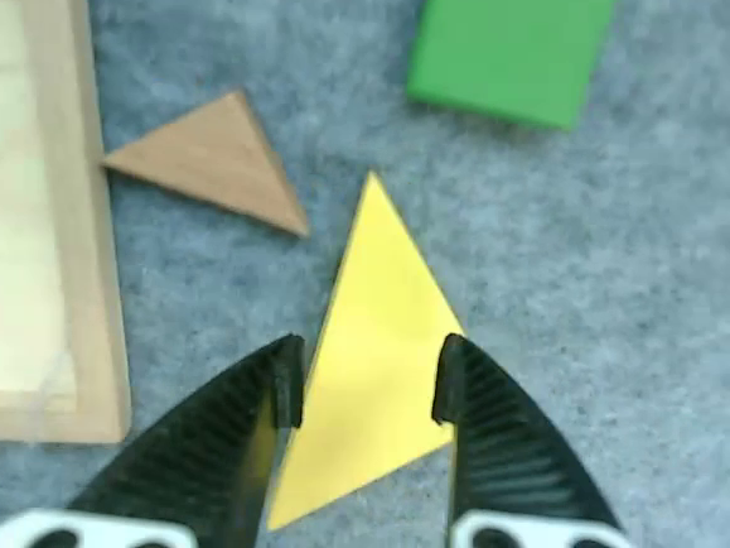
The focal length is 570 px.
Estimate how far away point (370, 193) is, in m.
0.131
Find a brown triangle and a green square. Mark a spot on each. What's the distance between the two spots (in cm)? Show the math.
Brown triangle: pixel (213, 155), depth ≈ 12.2 cm
Green square: pixel (516, 14), depth ≈ 11.2 cm
Gap across the image ≈ 6.7 cm
Depth gap = 12.2 − 11.2 = 1.0 cm
Straight-line distance = √(gap across the image² + depth gap²) = √(6.7² + 1.0²) = 6.8 cm
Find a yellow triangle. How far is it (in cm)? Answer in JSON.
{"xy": [367, 427], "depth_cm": 15.0}
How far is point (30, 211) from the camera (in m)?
0.133
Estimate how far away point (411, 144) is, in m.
0.129
